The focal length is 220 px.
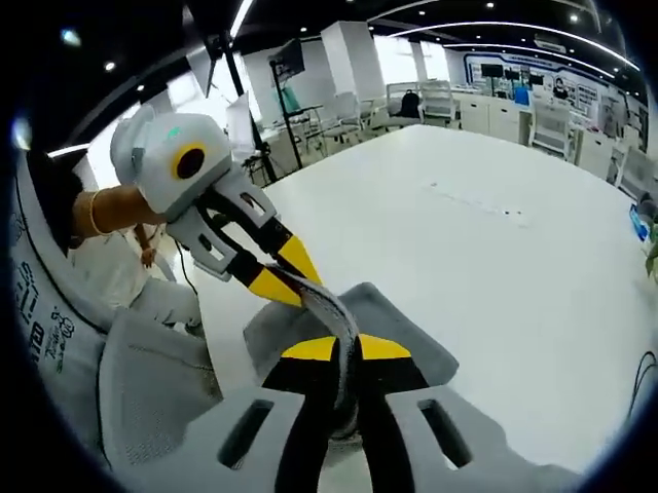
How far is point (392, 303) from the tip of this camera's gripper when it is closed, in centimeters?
17.3

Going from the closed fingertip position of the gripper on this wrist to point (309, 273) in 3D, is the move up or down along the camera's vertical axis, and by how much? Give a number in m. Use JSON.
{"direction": "up", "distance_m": 0.028}

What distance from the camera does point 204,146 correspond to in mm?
115

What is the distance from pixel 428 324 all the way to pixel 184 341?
1.224ft

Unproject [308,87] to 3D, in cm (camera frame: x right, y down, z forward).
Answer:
(-70.7, -343.9, 404.4)

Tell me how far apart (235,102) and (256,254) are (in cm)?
70.9

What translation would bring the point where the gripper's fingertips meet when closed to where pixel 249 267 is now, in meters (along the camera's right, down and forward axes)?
(-0.079, -0.034, 0.024)

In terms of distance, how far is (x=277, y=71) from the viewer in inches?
59.86

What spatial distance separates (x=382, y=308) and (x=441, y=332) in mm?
87

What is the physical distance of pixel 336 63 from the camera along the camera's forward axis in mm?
3376

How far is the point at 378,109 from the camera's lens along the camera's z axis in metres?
2.97

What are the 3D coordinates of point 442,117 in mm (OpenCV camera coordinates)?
(1304, -1545, 2233)

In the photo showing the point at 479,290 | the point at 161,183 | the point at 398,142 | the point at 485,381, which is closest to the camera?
the point at 161,183

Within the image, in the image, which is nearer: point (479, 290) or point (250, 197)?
point (250, 197)

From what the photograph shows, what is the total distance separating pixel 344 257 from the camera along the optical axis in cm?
38.0

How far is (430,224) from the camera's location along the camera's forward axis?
0.39 metres

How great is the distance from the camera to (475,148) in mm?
642

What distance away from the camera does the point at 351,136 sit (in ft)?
11.42

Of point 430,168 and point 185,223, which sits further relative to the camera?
point 430,168

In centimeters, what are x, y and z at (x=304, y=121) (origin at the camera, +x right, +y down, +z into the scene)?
(-38.9, -129.7, 213.6)

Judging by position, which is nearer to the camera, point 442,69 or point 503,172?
point 503,172

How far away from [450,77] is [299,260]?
710.1cm

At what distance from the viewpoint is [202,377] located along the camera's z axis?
0.23 m

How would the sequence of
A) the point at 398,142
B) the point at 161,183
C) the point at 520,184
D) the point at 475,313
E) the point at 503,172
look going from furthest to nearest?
the point at 398,142 > the point at 503,172 > the point at 520,184 > the point at 475,313 > the point at 161,183

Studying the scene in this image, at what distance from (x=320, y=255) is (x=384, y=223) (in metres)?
0.14

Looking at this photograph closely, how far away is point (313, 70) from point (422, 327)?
17.930ft

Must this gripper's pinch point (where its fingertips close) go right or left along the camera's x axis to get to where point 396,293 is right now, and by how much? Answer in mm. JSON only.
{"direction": "right", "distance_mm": 69}
